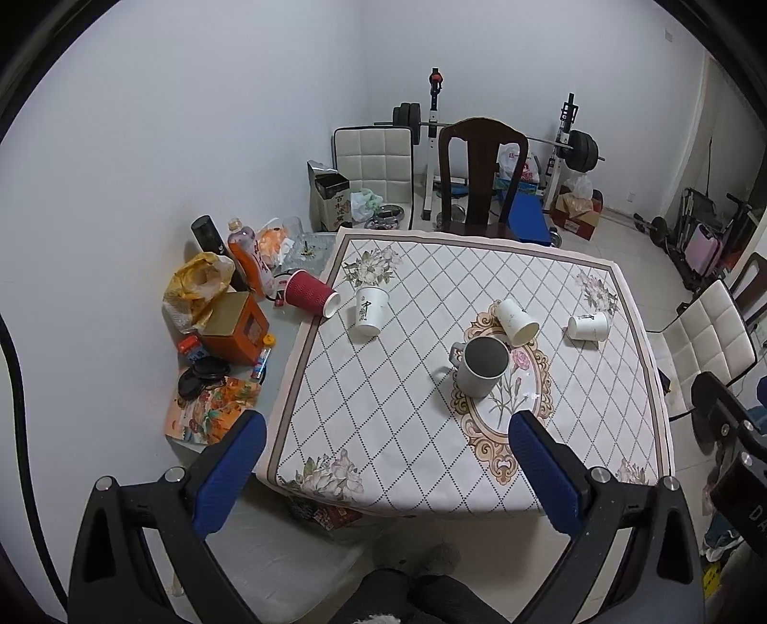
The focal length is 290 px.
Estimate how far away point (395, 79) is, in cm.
159.1
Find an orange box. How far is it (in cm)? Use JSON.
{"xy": [235, 330], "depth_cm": 51.5}
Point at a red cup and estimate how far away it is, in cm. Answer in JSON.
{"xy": [307, 293], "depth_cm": 61.8}
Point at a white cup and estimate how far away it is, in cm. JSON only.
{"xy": [517, 323], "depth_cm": 54.8}
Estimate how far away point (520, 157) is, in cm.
109.2
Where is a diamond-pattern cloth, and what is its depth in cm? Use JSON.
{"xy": [368, 408], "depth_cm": 53.0}
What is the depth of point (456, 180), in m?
2.24
